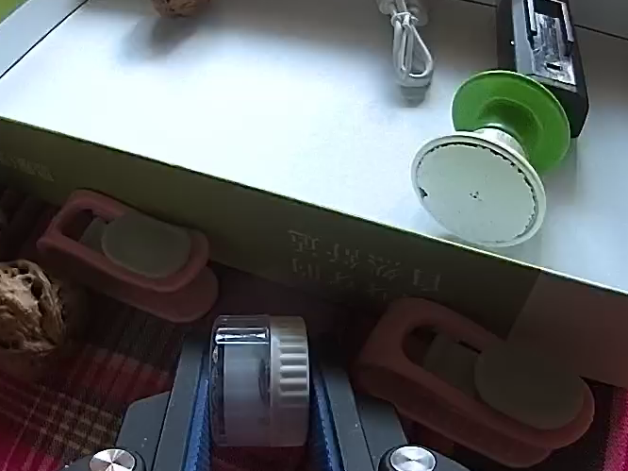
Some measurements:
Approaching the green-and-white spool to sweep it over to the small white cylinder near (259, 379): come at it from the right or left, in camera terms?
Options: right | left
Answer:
right
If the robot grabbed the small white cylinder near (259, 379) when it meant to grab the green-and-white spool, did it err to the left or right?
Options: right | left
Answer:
left
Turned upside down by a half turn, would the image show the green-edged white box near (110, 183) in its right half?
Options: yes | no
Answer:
yes
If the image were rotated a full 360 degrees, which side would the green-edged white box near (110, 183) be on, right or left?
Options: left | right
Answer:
left
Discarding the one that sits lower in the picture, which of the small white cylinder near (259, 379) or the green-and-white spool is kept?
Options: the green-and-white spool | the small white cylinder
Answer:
the green-and-white spool
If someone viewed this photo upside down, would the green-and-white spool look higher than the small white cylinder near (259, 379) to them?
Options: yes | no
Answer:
no
